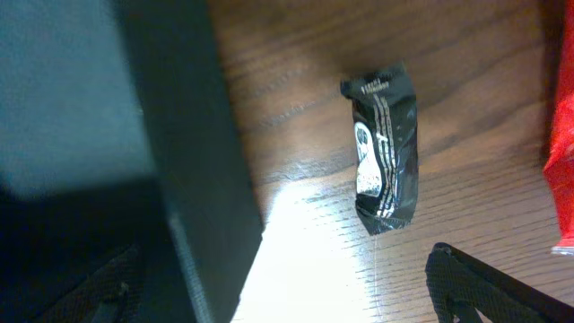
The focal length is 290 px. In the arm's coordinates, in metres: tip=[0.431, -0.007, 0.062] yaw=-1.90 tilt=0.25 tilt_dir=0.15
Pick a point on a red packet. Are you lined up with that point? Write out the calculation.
Red packet: pixel (559, 169)
Where the gripper would land: (300, 195)
Offset right in the image ≈ 0.119 m
Offset up in the image ≈ 0.024 m
Image right, in the arm's axes = (cos(yaw), sin(yaw)) = (cos(-1.90), sin(-1.90)) = (-0.323, -0.946)
Image up, in the arm's axes = (-sin(yaw), cos(yaw)) = (0.946, -0.323)
Move = offset right × image right + offset up × image up = 0.119 × (-0.323, -0.946) + 0.024 × (0.946, -0.323) = (-0.016, -0.120) m
Target = tip + move = (0.431, -0.007) + (-0.016, -0.120) = (0.415, -0.127) m
Length of the move = √((-0.016)² + (-0.120)²) = 0.121 m
Lined up (within 0.02 m)? 0.121 ≥ 0.02, so no
